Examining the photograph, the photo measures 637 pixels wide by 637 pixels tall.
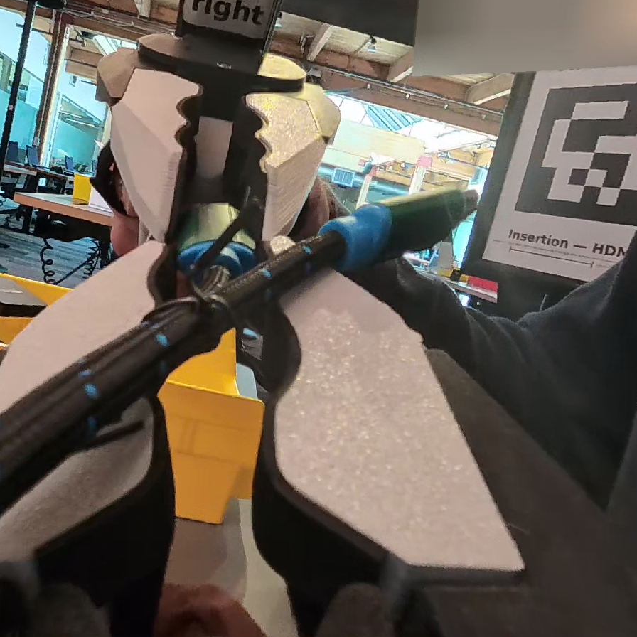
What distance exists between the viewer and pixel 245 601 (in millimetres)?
346

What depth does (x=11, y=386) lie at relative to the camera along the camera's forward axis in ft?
0.255

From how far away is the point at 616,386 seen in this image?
373mm

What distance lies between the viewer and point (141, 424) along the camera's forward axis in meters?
0.077
